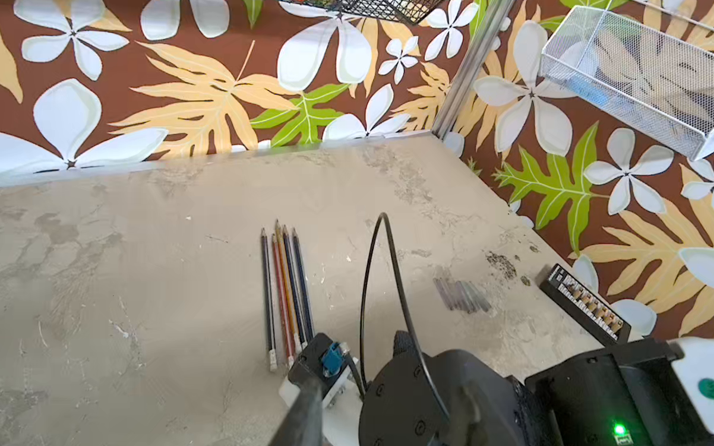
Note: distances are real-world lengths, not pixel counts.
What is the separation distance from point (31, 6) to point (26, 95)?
0.098 meters

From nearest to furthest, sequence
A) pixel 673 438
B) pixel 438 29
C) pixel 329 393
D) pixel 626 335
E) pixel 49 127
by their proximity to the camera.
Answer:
pixel 673 438 < pixel 329 393 < pixel 49 127 < pixel 626 335 < pixel 438 29

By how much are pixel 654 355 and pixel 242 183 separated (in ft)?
1.734

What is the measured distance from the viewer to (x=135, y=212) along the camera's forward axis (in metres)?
0.513

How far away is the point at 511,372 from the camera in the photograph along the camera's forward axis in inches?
20.59

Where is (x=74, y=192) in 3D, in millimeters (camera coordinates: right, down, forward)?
(-332, -38, 505)

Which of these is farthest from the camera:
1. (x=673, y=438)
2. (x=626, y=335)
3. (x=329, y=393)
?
(x=626, y=335)

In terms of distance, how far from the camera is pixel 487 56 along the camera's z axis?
846 mm

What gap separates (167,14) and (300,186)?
0.278 m

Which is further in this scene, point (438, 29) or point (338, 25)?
point (438, 29)

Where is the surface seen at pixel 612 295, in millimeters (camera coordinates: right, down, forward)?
(492, 128, 744)

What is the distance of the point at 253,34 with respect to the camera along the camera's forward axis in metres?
0.556

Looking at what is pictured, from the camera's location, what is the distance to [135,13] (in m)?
0.462

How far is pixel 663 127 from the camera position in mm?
503

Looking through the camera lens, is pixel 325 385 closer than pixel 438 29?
Yes

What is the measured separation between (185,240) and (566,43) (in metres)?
0.652

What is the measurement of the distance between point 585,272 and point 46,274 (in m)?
0.839

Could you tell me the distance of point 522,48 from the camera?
77.6cm

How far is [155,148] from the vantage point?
0.598 metres

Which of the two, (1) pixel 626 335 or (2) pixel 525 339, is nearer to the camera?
(2) pixel 525 339

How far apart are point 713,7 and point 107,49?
0.831 m

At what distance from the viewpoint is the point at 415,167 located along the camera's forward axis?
0.789 metres

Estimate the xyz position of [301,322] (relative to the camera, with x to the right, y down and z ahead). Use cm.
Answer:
(-6.0, 10.3, 47.3)
